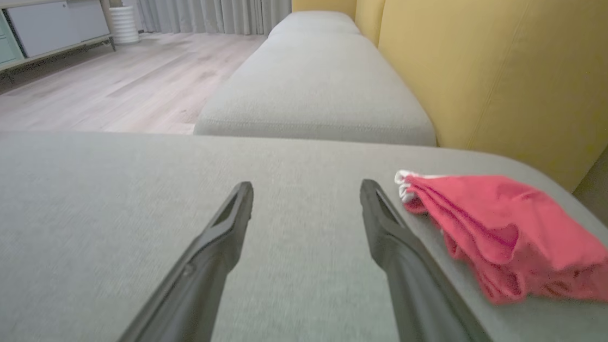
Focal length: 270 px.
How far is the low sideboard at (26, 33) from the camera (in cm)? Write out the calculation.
Real size ≈ 36.9 cm
Edges: (19, 3), (33, 60)
Size in pixels = √((33 - 19)² + (60 - 3)²) = 59 px
Depth = focal length · real size / size in pixels = 270 · 36.9 / 59 = 168.9 cm
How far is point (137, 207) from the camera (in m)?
0.283
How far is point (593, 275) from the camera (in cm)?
19.4
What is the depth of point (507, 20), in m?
0.439
